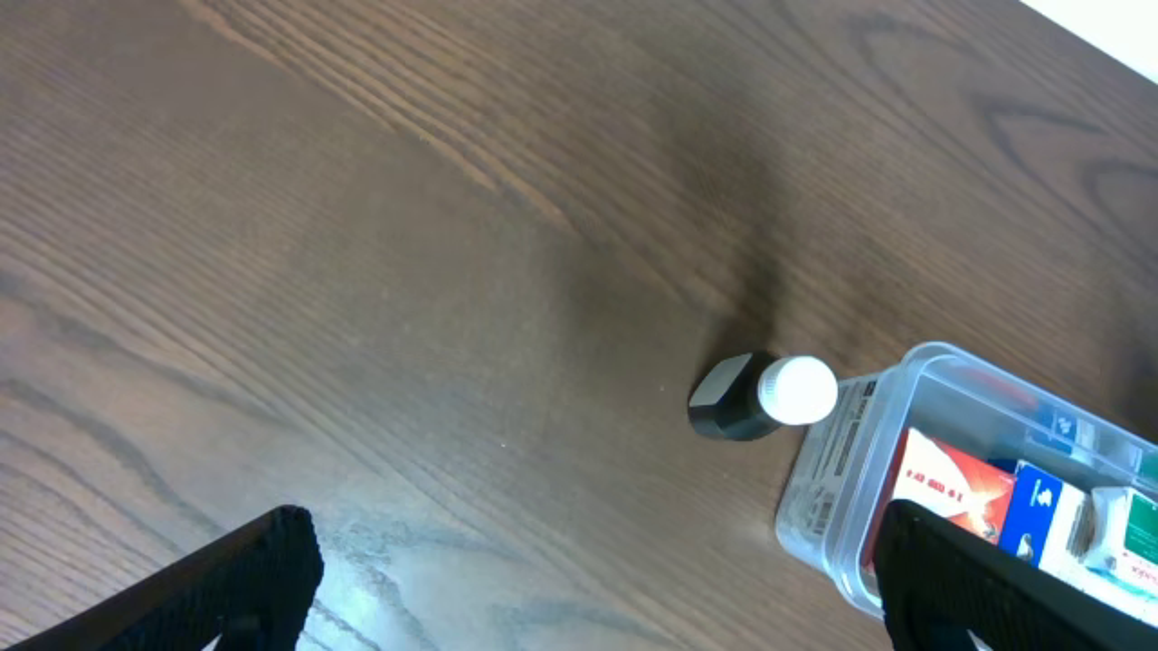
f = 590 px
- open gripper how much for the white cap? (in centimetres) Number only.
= 3.4
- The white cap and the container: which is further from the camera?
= container
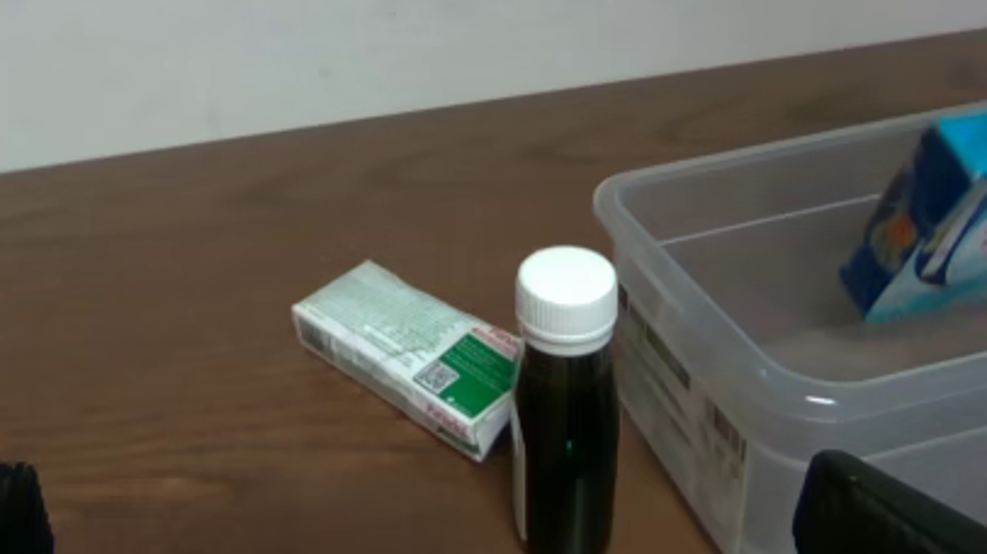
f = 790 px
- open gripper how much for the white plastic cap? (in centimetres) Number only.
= 2.8
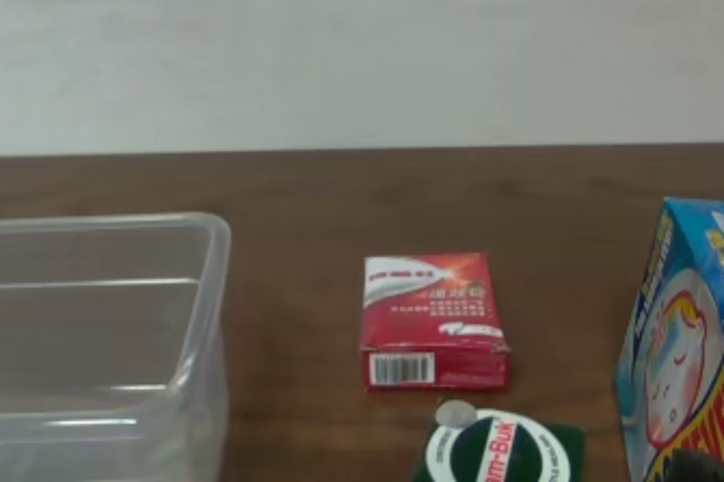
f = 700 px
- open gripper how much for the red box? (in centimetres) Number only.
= 6.6
